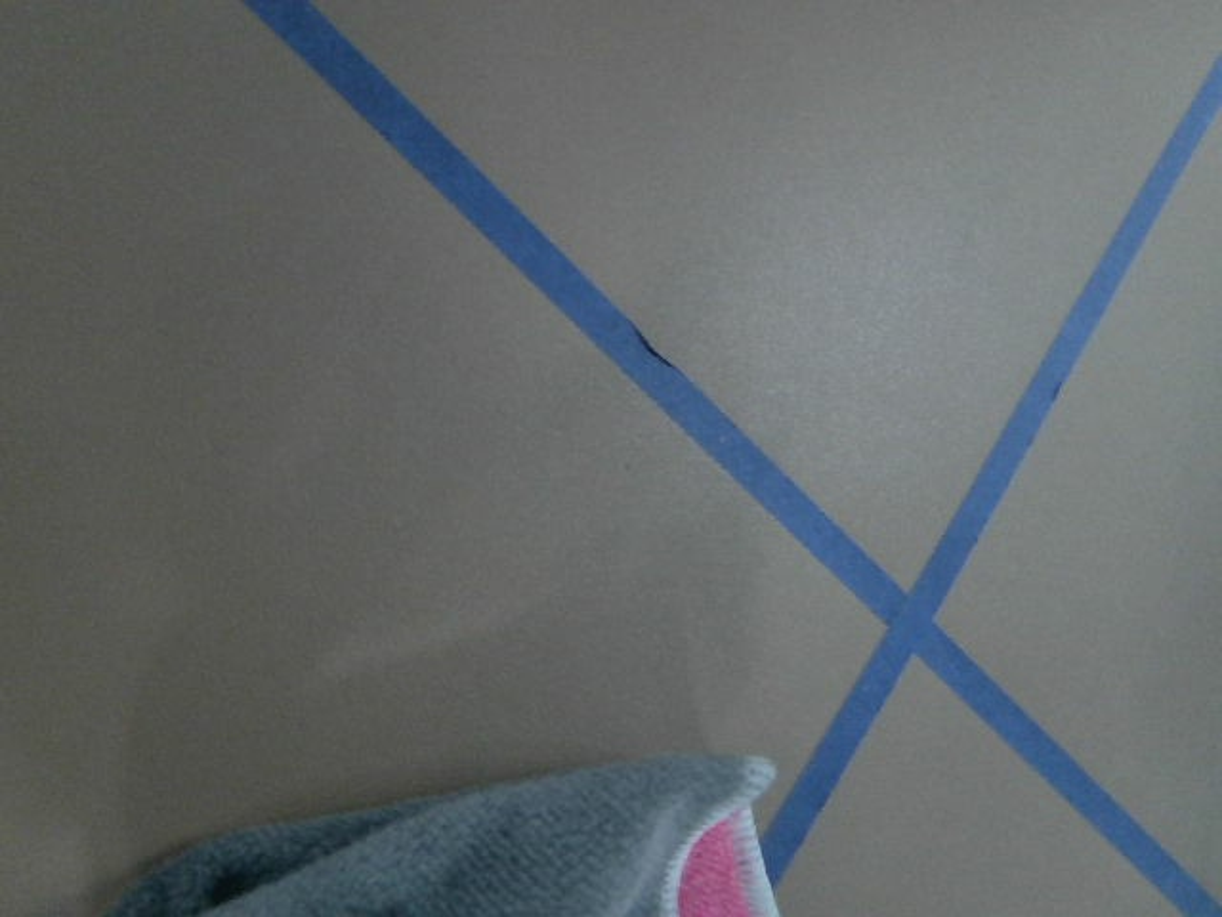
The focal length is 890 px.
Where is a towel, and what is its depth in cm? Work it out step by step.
Pixel: (646, 839)
Edge pixels: (220, 836), (757, 836)
Size in the image = 757 - 220 = 537 px
True size ≈ 11.7 cm
Distance = focal length × true size / size in the image = 890 × 11.7 / 537 = 19.4 cm
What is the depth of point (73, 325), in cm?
16.4
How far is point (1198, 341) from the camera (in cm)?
28.5
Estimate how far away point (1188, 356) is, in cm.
28.2
